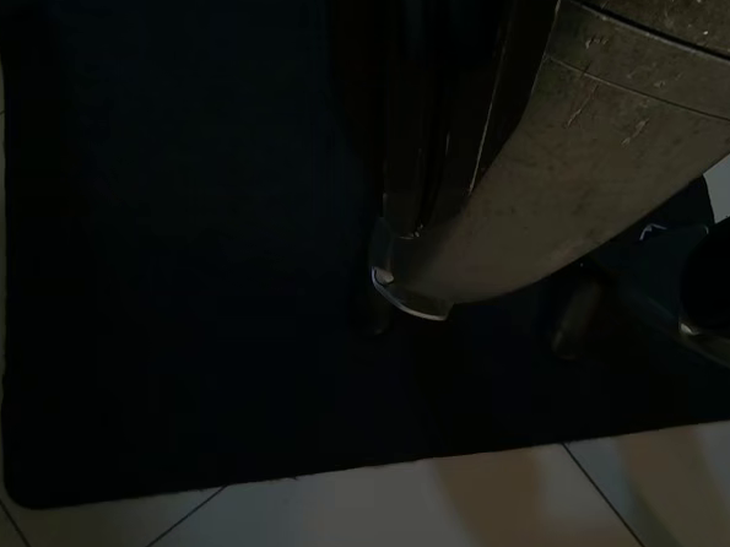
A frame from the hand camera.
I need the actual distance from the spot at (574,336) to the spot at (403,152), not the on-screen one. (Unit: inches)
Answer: 24.2
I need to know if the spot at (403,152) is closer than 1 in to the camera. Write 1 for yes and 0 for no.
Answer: 0
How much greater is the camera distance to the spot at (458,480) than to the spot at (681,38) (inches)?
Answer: 20.3
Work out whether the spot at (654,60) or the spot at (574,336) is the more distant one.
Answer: spot at (574,336)
